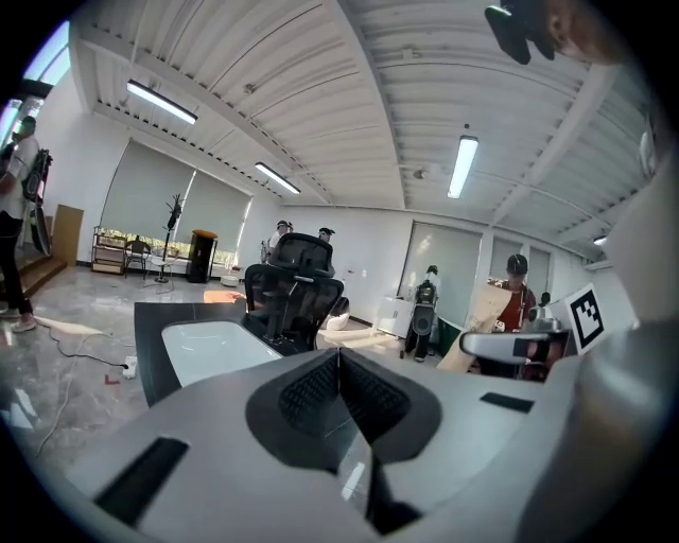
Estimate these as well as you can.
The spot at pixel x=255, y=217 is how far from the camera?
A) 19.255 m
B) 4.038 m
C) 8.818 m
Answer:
B
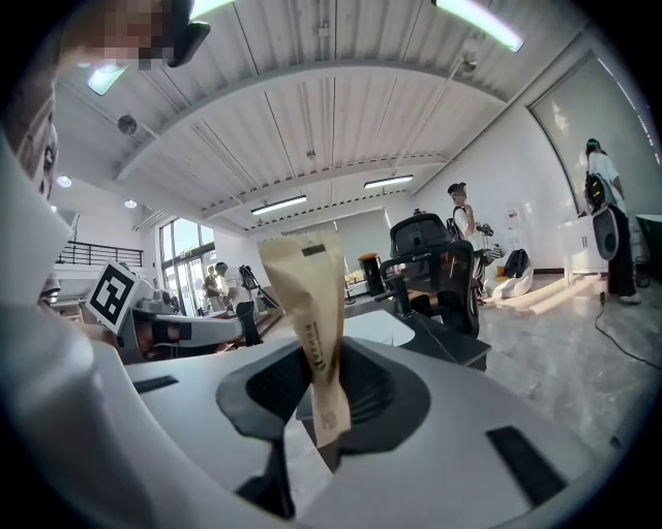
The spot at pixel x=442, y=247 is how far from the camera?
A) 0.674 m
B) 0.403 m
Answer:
A
